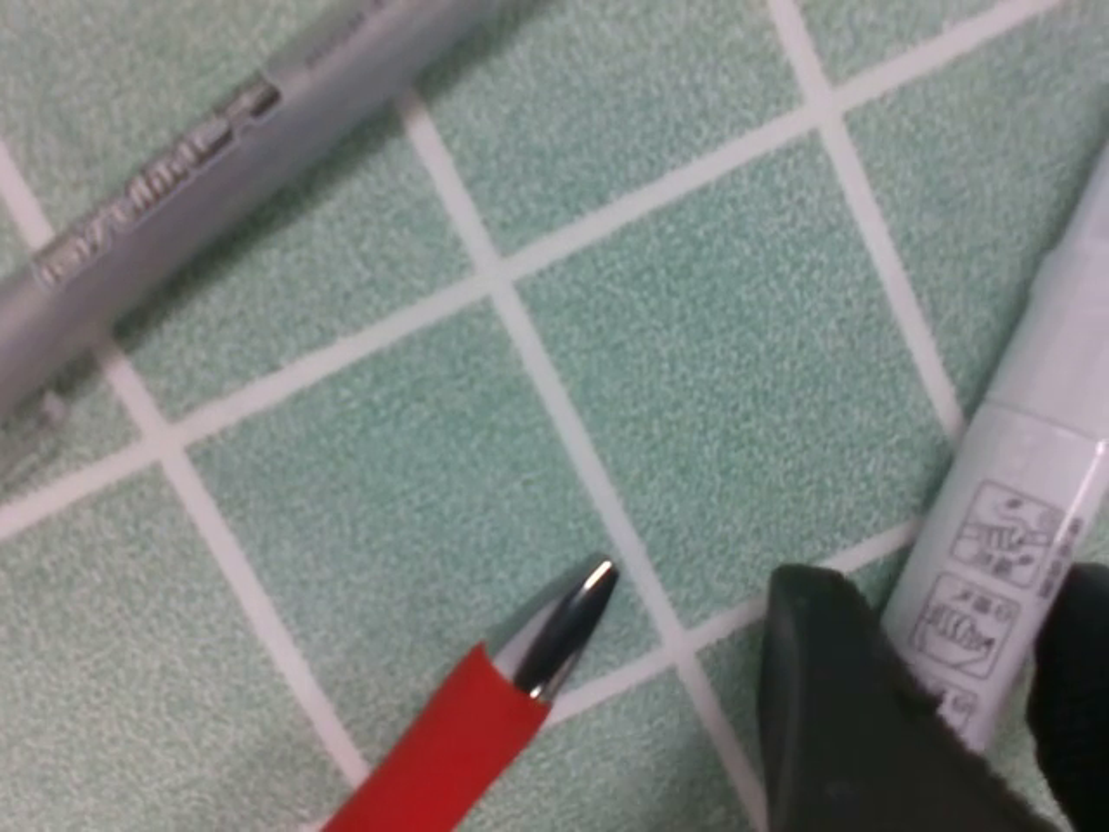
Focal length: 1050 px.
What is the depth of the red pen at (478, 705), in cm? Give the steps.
Real span ~ 1.1 cm
Endpoints: (446, 679), (527, 744)
Span in pixels = sqrt((527 - 446)**2 + (744 - 679)**2) = 104 px
Depth = focal length * real span / span in pixels = 1050 * 1.1 / 104 = 11.1 cm
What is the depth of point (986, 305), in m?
0.115
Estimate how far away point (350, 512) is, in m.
0.112
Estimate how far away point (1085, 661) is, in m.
0.110
